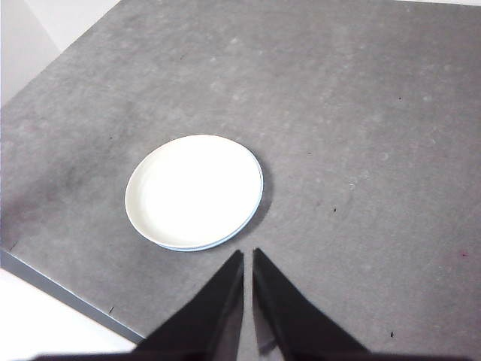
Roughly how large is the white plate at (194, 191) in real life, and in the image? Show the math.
True size ≈ 20.3 cm
Edges: (132, 223), (257, 161)
Apparent size = √((257 − 132)² + (223 − 161)²) = 140 px
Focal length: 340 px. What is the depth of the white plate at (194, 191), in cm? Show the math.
Depth = focal length × true size ÷ apparent size = 340 × 20.3 ÷ 140 = 49.3 cm
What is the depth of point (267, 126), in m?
0.58
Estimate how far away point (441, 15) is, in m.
0.66
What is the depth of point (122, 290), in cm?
46.3
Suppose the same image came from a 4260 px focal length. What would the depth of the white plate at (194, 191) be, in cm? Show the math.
Depth = focal length × true size ÷ apparent size = 4260 × 20.3 ÷ 140 = 617.7 cm
